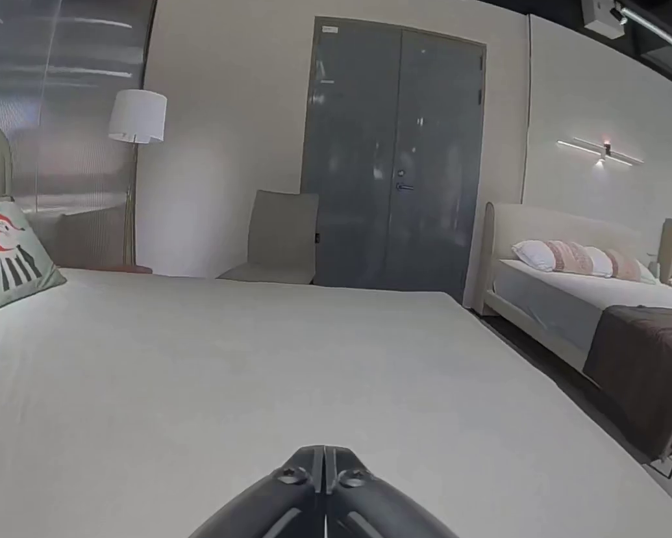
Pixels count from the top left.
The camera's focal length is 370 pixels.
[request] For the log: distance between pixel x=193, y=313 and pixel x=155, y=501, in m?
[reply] 0.666 m or so.
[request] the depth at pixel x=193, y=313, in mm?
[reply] Close to 951 mm.
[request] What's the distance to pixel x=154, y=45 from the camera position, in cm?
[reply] 249.3 cm or so.
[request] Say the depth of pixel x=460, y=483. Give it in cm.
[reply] 40.2 cm.
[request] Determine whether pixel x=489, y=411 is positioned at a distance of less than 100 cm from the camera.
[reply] Yes.
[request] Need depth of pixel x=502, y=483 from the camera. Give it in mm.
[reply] About 400 mm.
